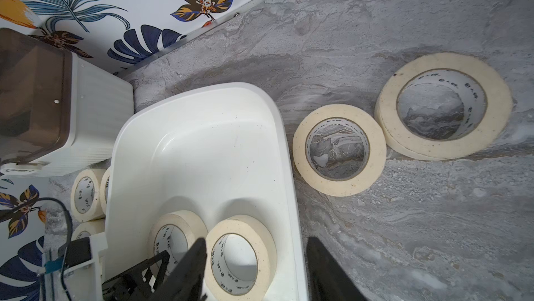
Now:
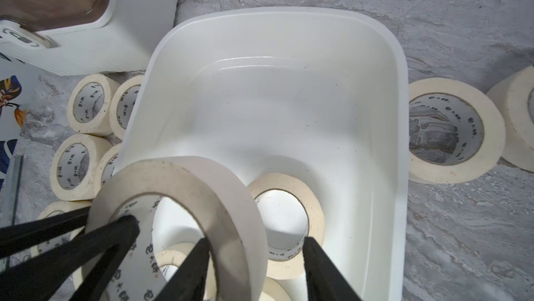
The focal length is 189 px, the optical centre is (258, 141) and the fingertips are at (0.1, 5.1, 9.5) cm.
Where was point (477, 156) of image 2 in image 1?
[368, 166]
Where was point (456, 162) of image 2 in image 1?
[356, 174]
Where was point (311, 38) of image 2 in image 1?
[223, 102]
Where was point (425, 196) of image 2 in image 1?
[350, 204]
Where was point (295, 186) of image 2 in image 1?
[240, 227]
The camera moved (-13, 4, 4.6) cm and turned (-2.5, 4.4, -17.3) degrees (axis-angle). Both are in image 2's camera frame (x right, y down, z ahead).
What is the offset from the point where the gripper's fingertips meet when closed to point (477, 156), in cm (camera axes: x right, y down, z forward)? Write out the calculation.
Same point in image 1: (368, 166)
Lens distortion: small
With the camera's turn undone = (368, 166) rotated by (2.5, -4.4, 17.3) degrees = (338, 185)
Shift in x = 338 − 477 = -139 px
Pixels from centre = 338 − 258 = 80 px
Depth = (focal length × move right − pixels from centre × move ahead) ÷ shift = (189 × (-13) − 80 × 4.6) ÷ (-139) = (-2457 − 368) ÷ (-139) = -2825 ÷ (-139) = 20.3 cm
Right of the camera ≈ 23.7 cm
Down from the camera ≈ 1.5 cm
Offset = (right, down, depth) − fingertips = (23.7, 1.5, 20.3) − (0.1, 5.1, 9.5) = (23.6, -3.6, 10.8) cm
Would the fingertips close on that exact spot? no
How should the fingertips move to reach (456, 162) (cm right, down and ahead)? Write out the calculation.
Same point in image 1: (356, 174)
Lens distortion: small
With the camera's turn undone = (356, 174) rotated by (2.5, -4.4, 17.3) degrees = (325, 189)
Shift in x = 325 − 456 = -131 px
Pixels from centre = 325 − 258 = 67 px
Depth = (focal length × move right − pixels from centre × move ahead) ÷ shift = (189 × (-13) − 67 × 4.6) ÷ (-131) = (-2457 − 308.2) ÷ (-131) = -2765.2 ÷ (-131) = 21.1 cm
Right of the camera ≈ 22.3 cm
Down from the camera ≈ 2.2 cm
Offset = (right, down, depth) − fingertips = (22.3, 2.2, 21.1) − (0.1, 5.1, 9.5) = (22.2, -2.9, 11.6) cm
Would the fingertips close on that exact spot? no
